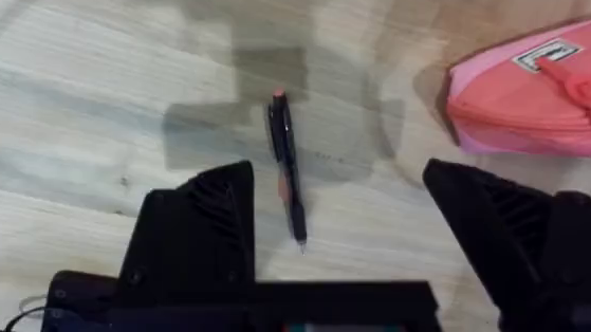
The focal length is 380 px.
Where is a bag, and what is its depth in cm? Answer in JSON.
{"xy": [520, 104], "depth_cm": 25.2}
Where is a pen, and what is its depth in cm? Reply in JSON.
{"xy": [278, 109], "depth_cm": 29.0}
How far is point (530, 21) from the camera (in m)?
0.300
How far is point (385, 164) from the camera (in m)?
0.324
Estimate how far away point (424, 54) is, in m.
0.298
